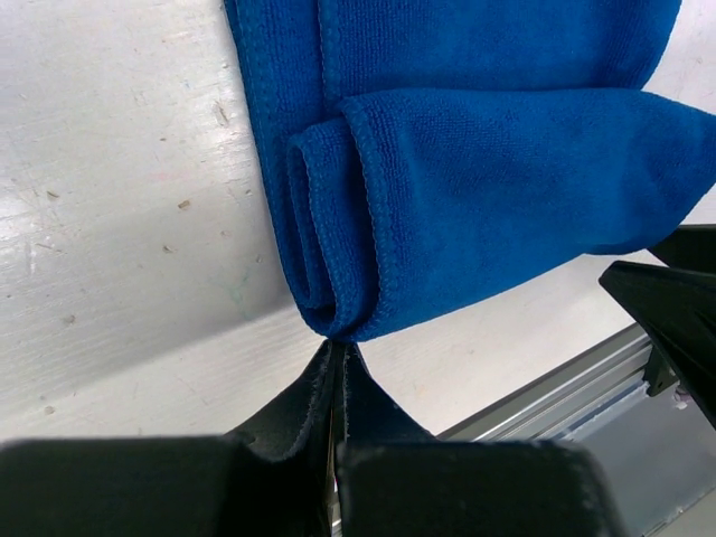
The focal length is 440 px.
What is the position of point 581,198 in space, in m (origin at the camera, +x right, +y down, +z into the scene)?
(0.076, -0.026, 0.153)

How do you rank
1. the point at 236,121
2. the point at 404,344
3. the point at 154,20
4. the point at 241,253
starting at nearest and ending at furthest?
the point at 154,20
the point at 236,121
the point at 241,253
the point at 404,344

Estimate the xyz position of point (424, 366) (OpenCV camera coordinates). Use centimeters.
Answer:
(3.1, 4.9, 22.5)

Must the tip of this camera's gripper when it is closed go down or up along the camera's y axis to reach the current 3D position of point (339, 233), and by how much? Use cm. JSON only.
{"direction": "up", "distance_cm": 3.5}

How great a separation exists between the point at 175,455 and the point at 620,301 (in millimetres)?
204

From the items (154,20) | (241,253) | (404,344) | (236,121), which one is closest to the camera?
(154,20)

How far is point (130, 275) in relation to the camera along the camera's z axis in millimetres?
135

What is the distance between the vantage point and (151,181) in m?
0.12

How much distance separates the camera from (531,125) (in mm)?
136

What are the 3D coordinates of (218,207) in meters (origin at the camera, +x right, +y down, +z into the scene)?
(-0.046, -0.020, 0.137)

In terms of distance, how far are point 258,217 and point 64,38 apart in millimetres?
67

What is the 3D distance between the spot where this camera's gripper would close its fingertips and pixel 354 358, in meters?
0.03

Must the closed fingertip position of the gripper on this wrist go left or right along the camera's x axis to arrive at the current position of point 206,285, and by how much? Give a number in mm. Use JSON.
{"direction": "left", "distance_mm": 46}

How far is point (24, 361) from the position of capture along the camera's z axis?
13.2 centimetres

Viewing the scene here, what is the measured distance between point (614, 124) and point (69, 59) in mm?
165

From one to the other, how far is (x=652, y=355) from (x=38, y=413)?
0.40m

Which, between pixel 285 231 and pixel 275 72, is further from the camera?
pixel 285 231

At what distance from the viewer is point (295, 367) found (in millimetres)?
185

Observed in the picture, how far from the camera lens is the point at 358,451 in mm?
33

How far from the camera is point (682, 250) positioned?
0.20 metres

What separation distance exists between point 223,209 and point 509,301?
6.24 inches

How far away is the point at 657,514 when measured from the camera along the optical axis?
0.65 meters

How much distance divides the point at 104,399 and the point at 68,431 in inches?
0.65

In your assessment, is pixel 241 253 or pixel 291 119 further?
pixel 241 253

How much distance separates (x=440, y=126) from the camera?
0.12 meters

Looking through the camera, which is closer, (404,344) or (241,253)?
(241,253)

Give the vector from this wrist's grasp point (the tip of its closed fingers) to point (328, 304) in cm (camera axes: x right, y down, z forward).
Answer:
(-0.4, -1.4, -0.8)
